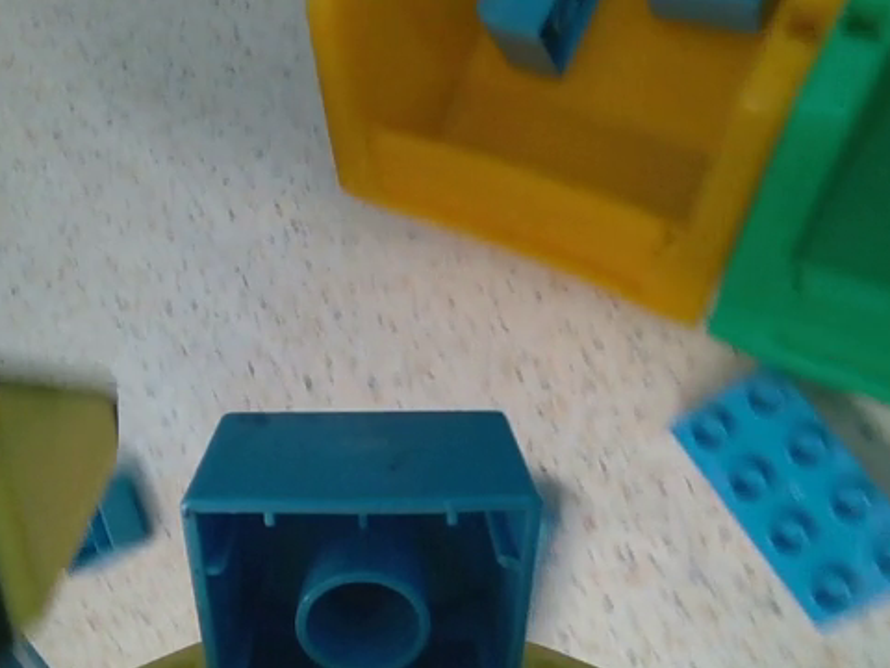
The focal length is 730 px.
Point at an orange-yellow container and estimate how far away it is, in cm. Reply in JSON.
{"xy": [616, 171], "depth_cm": 22.4}
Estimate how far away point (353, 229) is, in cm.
27.2
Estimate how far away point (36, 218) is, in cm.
35.8
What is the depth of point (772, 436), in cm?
18.8
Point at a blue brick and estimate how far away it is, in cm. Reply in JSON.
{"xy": [805, 501], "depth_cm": 18.3}
